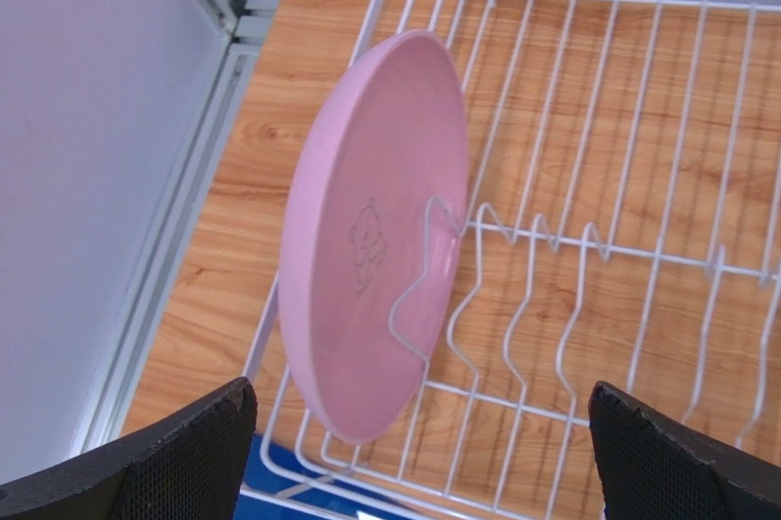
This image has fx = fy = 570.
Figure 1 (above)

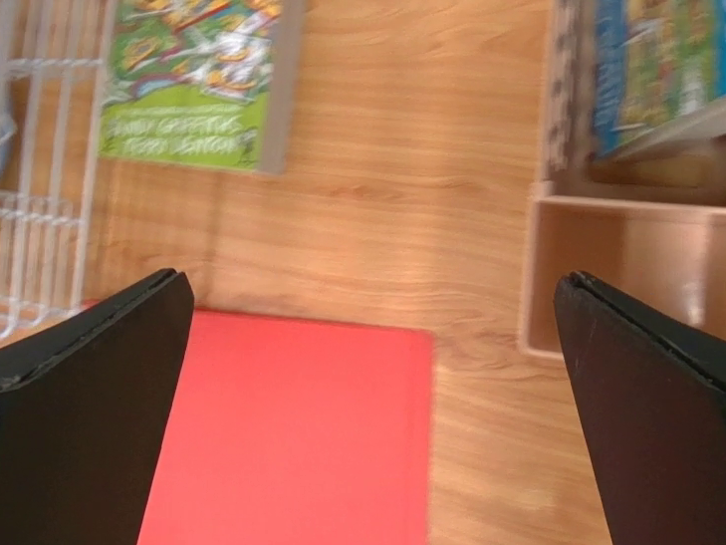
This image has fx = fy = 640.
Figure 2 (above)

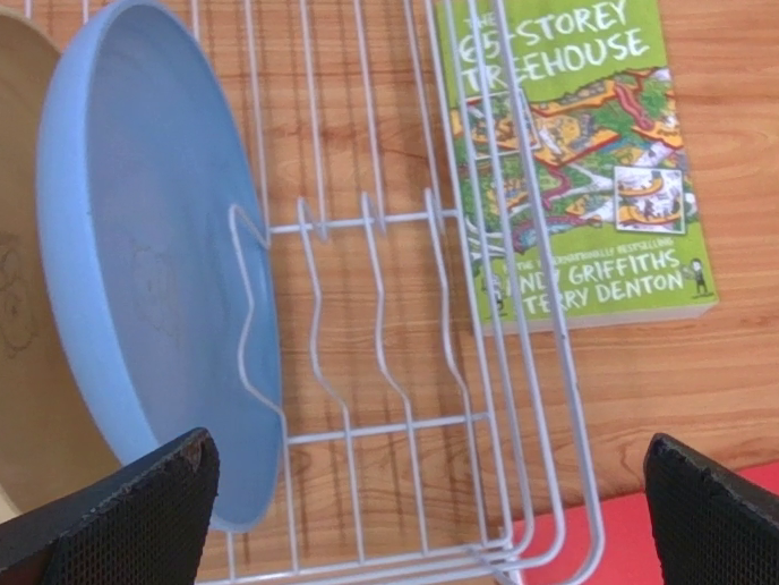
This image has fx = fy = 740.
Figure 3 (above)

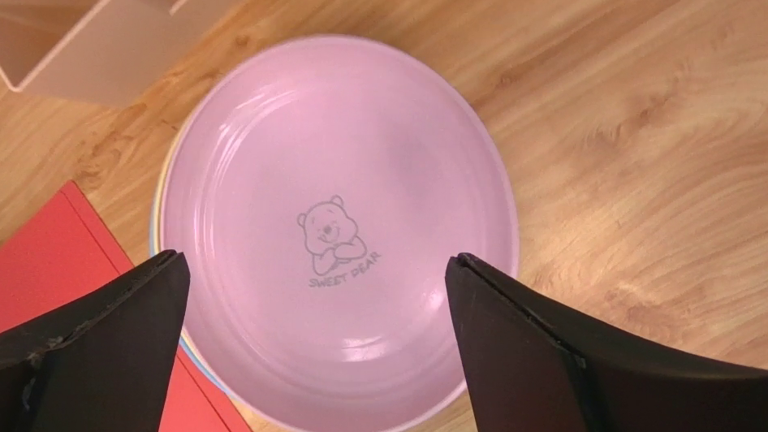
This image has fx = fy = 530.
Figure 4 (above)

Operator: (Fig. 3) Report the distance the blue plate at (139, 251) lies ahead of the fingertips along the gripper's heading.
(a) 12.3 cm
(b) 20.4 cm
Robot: a
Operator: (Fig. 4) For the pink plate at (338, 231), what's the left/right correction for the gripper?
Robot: right: 1.5 cm
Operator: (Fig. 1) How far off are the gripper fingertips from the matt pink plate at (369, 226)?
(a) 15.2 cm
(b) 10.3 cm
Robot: a
